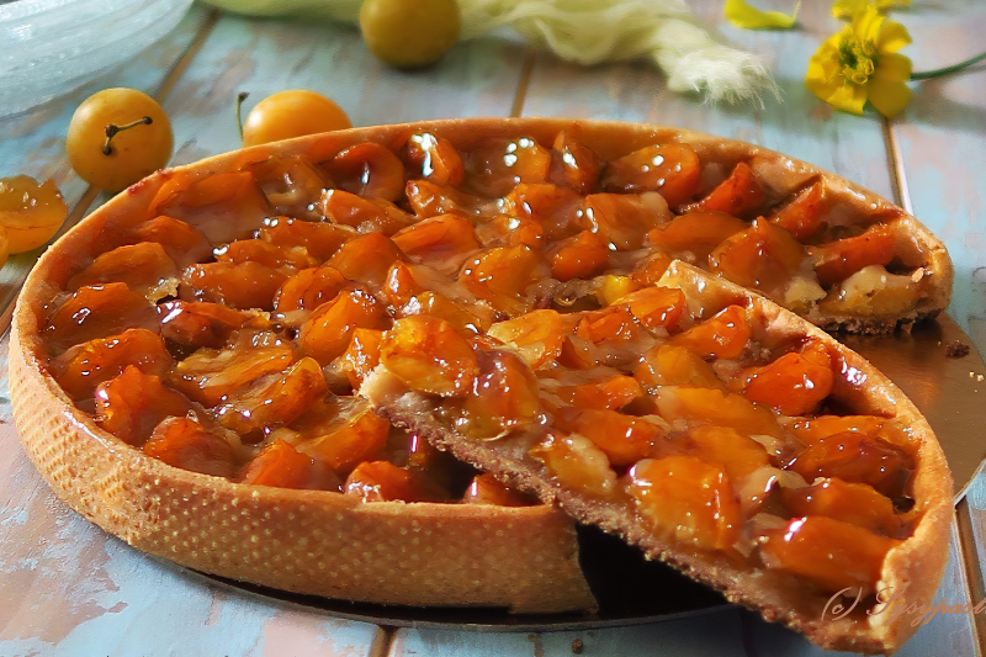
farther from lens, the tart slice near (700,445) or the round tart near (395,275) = The round tart
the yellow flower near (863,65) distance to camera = 52.7 cm
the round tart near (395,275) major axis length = 22.6 cm
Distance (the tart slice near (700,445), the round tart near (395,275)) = 9.4 cm
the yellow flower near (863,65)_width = 3.5 cm
